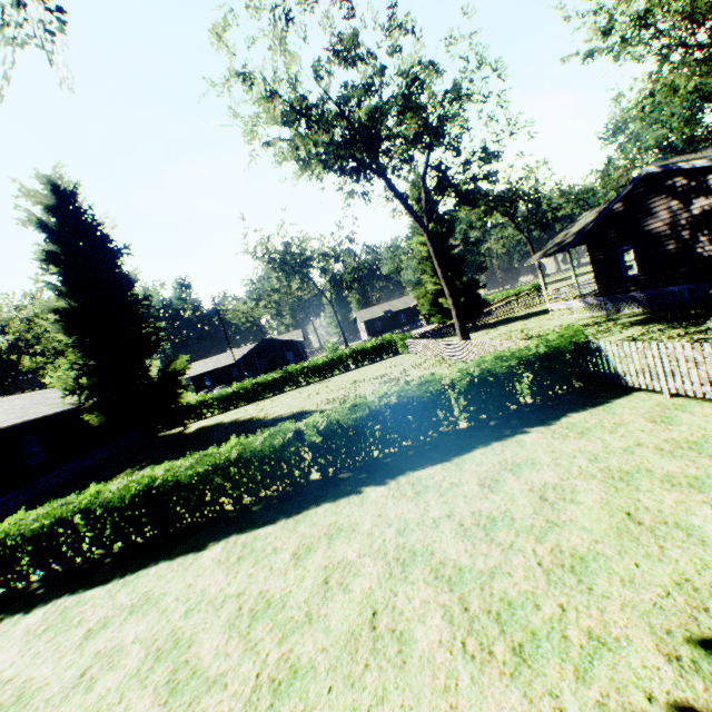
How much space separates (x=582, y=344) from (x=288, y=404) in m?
19.8

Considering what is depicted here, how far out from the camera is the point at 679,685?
10.3 feet

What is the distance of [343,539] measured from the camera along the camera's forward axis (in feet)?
22.9

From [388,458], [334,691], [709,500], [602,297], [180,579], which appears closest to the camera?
[334,691]

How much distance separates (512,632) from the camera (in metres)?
4.09

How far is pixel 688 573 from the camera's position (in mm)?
4121

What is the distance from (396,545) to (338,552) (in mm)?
1131

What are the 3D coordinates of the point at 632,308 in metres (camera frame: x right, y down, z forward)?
(16.02, -2.74, 20.62)

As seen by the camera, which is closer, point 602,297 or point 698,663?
point 698,663

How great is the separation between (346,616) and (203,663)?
7.03 ft

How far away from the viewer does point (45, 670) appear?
235 inches

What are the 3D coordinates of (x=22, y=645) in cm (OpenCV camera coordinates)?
(-642, 558, 686)

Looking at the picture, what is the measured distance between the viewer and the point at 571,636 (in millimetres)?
3838

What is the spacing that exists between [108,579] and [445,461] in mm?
8535

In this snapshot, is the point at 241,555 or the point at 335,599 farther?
the point at 241,555

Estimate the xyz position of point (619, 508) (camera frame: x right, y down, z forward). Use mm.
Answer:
(4036, 2346, 5461)

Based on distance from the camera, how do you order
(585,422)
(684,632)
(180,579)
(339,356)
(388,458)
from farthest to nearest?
1. (339,356)
2. (388,458)
3. (585,422)
4. (180,579)
5. (684,632)

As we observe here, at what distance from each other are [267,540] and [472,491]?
456 centimetres

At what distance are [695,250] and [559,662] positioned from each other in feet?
63.0

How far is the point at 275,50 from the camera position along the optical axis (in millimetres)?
17844

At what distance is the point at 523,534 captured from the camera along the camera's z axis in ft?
18.3

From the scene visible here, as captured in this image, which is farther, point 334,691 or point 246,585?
point 246,585

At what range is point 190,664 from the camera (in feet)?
16.8
